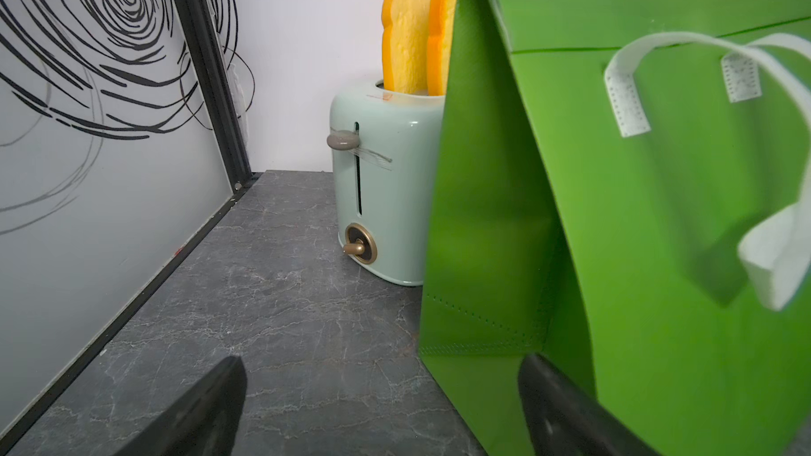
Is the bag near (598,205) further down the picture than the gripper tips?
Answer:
no
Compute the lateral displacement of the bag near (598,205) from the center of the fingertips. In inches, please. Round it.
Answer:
right: 3
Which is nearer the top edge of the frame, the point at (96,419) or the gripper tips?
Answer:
the gripper tips
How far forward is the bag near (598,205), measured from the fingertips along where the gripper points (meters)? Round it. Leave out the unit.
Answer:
0.03
